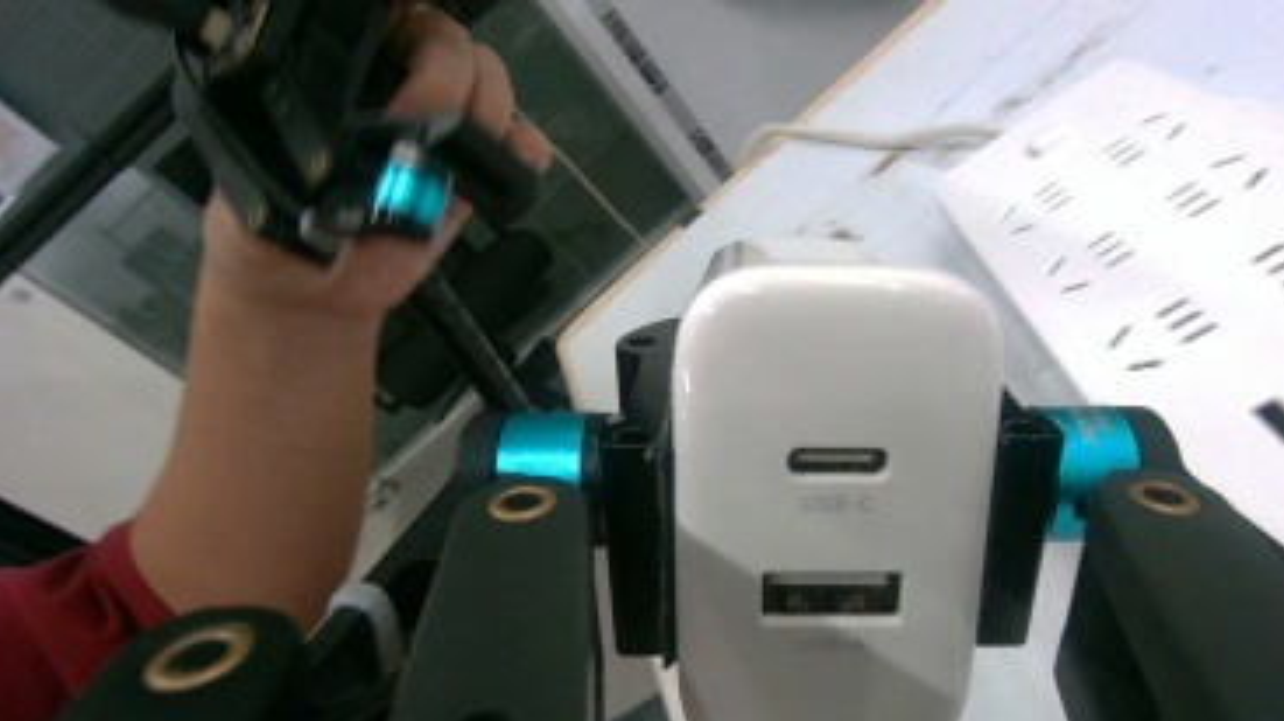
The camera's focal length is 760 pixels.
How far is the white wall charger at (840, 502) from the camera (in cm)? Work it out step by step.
Physical span ≈ 3.2 cm
Edges: (676, 502), (988, 502)
Apparent span = 988 − 676 = 312 px
Depth = focal length × physical span / apparent span = 760 × 3.2 / 312 = 7.8 cm
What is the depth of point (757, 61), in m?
2.086
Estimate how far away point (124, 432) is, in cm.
233.2
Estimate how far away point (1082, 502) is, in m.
0.086
